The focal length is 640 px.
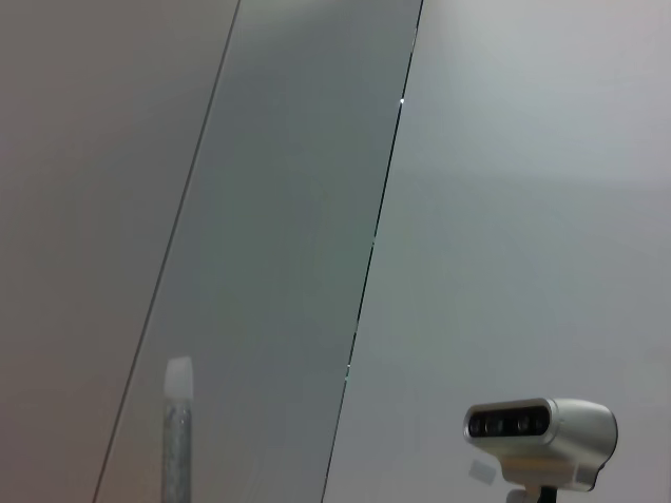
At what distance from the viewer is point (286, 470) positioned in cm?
75.2

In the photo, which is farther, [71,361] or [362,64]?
[362,64]

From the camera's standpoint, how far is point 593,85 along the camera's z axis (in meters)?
0.875

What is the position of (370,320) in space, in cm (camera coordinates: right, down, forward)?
(4.9, 9.5, 89.0)

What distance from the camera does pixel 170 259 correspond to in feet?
1.823

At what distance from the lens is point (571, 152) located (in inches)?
33.79

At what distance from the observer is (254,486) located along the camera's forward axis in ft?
2.279

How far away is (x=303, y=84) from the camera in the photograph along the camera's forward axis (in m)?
0.725

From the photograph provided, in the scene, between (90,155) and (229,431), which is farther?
(229,431)

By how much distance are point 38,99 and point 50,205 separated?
0.235 feet

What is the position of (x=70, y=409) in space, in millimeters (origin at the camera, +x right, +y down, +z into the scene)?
(-195, 117, 474)

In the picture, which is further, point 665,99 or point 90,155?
point 665,99

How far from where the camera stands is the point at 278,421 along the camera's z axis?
2.385 feet

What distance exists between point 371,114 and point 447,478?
483 mm

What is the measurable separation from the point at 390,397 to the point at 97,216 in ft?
1.621

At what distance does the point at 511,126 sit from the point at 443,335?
0.308 m

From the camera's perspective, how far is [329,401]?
83.7cm
